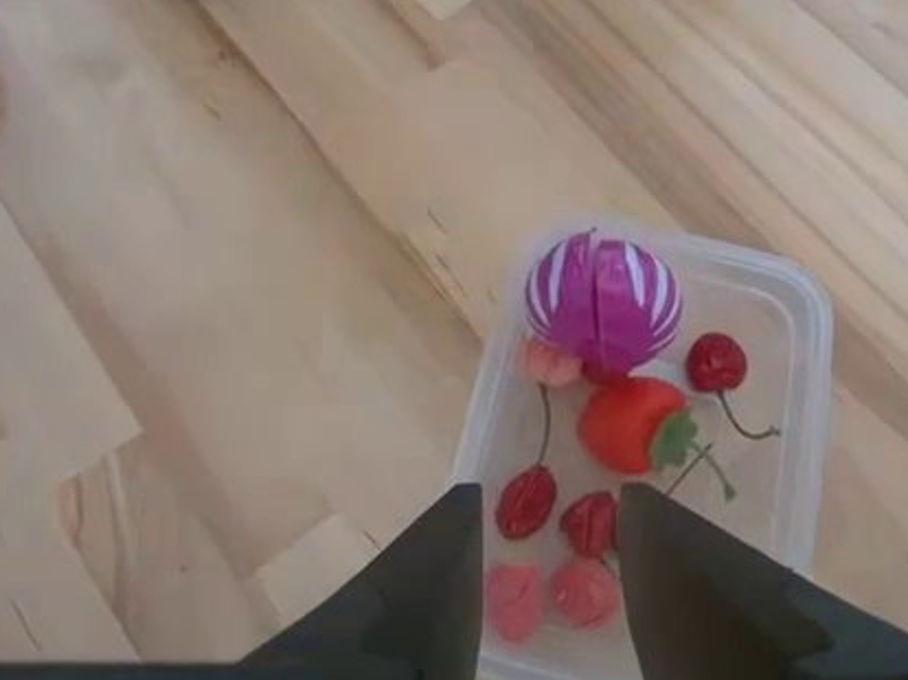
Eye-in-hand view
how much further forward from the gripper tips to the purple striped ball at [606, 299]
13.8 centimeters
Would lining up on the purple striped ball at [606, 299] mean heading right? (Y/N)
Y
